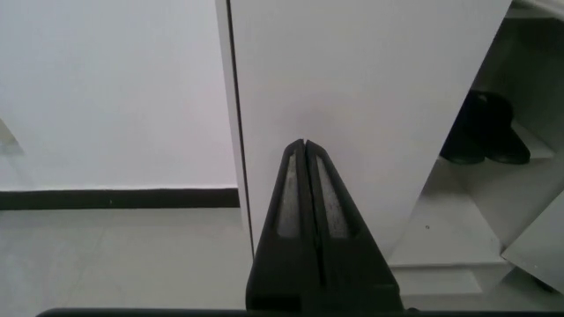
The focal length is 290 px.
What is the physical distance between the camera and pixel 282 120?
1.058 feet

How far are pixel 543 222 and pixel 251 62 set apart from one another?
562mm

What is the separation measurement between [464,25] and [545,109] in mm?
377

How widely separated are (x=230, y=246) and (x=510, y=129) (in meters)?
0.658

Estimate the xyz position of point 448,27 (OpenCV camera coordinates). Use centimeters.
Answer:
(15.6, -12.5, 26.7)

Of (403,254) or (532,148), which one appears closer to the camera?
(532,148)

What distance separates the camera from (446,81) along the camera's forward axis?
0.304 metres

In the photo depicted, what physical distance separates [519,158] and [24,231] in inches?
45.84

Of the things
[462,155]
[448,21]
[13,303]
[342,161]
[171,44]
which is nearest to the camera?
[448,21]

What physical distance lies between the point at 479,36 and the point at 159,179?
2.469 ft

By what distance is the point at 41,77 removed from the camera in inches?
23.64

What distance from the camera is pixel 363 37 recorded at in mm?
269

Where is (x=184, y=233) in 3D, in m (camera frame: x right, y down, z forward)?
(-0.264, 0.197, 0.794)

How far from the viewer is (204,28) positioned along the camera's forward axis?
543 mm

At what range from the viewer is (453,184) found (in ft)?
2.401

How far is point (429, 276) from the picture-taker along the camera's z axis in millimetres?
700

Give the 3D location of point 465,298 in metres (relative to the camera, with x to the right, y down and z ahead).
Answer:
(0.437, 0.324, 0.679)

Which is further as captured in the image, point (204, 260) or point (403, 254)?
point (204, 260)

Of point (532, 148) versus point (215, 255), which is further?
point (215, 255)

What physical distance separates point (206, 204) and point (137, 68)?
1.353ft

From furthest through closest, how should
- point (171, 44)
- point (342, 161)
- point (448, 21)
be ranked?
1. point (171, 44)
2. point (342, 161)
3. point (448, 21)

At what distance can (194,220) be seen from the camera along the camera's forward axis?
0.824 m

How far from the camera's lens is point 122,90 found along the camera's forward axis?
0.622 metres
